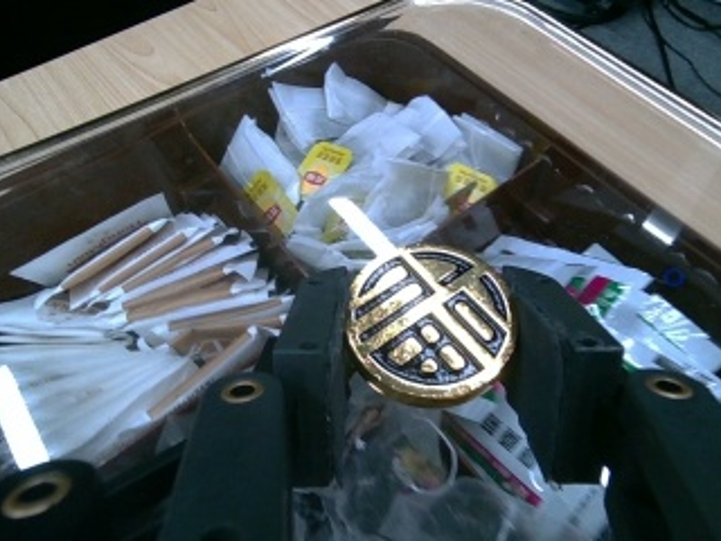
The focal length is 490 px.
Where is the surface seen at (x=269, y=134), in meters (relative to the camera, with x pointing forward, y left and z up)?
(0.255, 0.047, 0.070)

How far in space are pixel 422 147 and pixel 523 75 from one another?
5.88 inches

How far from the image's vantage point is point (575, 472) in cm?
7.3

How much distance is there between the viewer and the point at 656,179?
0.28 meters

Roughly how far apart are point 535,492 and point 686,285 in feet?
0.34

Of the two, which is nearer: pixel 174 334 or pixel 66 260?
pixel 174 334

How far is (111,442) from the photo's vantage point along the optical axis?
0.540 feet

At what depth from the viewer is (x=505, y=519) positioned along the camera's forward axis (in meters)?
0.14

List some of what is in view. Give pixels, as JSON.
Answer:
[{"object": "clear see-through lid", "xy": [629, 125]}]

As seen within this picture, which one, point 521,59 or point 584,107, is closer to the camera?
point 584,107

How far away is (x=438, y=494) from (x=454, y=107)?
18.8 centimetres

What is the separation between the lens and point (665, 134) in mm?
298

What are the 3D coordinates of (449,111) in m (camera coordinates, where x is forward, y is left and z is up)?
(0.256, -0.047, 0.084)

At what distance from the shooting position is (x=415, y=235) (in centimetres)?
20.4

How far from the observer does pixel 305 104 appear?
255 mm

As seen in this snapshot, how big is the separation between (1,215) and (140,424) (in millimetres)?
112

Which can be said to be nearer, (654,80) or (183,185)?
(183,185)

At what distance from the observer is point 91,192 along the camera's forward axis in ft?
0.74
